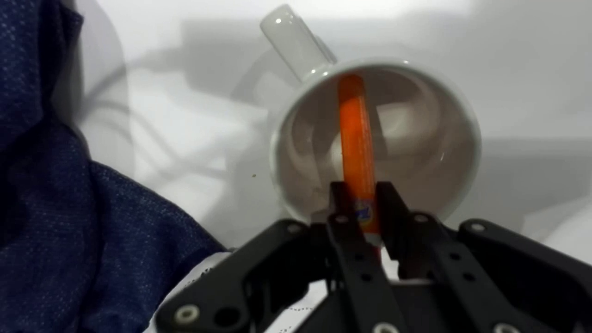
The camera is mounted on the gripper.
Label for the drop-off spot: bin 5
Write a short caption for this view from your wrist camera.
A black gripper holds a slim orange object over a white mug beside dark blue fabric.
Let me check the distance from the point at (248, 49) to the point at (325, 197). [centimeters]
11.1 cm
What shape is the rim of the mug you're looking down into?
Round
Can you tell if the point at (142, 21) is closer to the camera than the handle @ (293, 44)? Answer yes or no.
no
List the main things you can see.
Gripper, orange stick-like object, white mug, dark blue cloth
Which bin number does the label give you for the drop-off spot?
Bin 5
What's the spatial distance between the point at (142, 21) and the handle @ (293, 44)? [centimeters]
13.3 cm
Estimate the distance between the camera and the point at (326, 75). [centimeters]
15.1 cm
